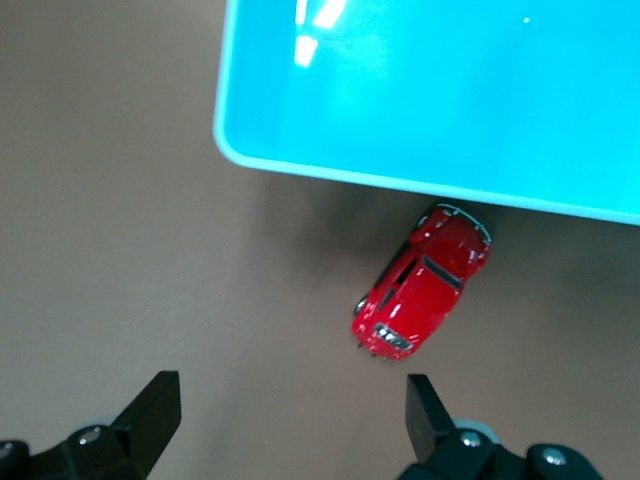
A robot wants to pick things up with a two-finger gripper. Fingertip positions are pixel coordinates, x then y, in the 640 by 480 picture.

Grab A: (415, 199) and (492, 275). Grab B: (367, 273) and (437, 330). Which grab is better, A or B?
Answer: B

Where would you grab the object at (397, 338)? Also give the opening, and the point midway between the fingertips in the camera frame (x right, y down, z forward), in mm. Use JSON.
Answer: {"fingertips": [[362, 269], [484, 289]], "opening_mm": 83, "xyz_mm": [67, 25, 255]}

